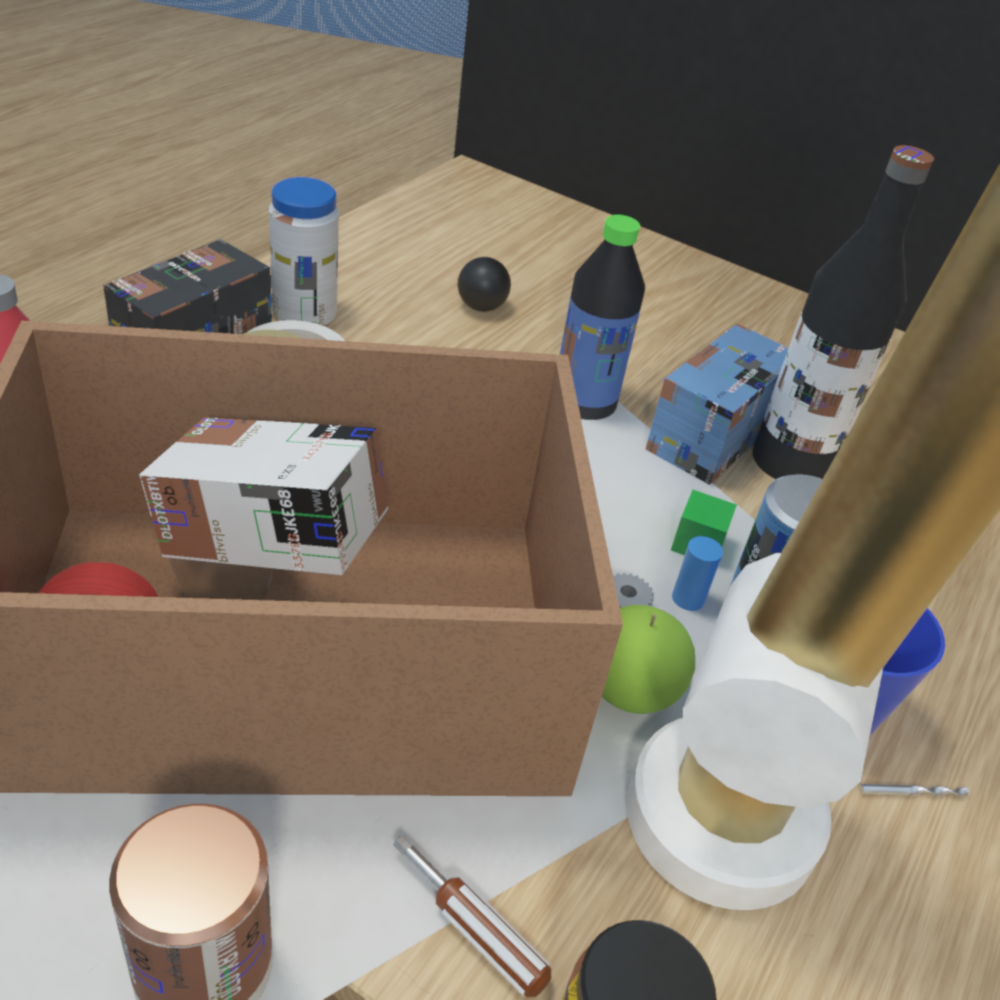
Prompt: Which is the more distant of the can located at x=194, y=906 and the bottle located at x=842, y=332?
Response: the bottle

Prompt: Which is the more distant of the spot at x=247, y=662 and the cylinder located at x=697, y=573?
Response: the cylinder located at x=697, y=573

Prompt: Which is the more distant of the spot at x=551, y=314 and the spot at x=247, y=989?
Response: the spot at x=551, y=314

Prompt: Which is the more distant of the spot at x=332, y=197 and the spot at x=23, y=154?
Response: the spot at x=23, y=154

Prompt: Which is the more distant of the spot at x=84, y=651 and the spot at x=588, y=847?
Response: the spot at x=588, y=847

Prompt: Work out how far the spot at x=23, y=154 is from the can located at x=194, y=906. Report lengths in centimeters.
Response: 252.4 centimetres

